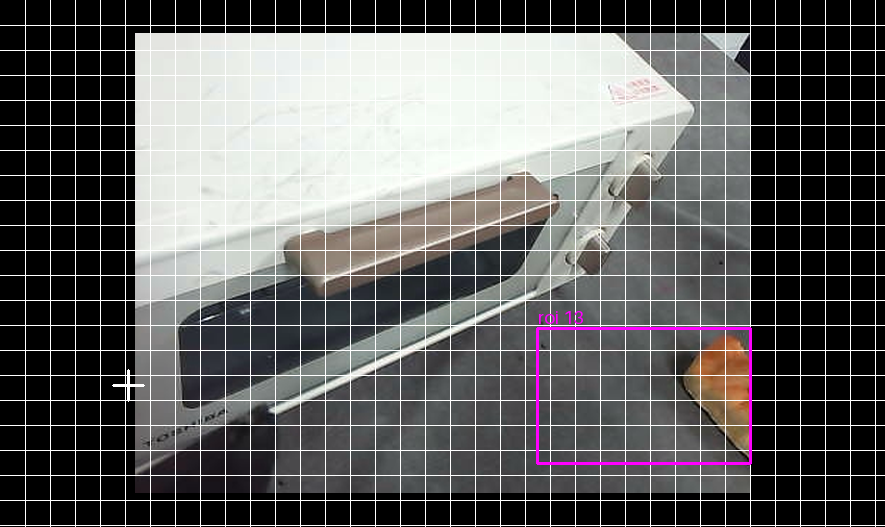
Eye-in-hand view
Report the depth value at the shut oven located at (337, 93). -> 30.7 centimeters.
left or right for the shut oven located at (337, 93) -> My answer: left.
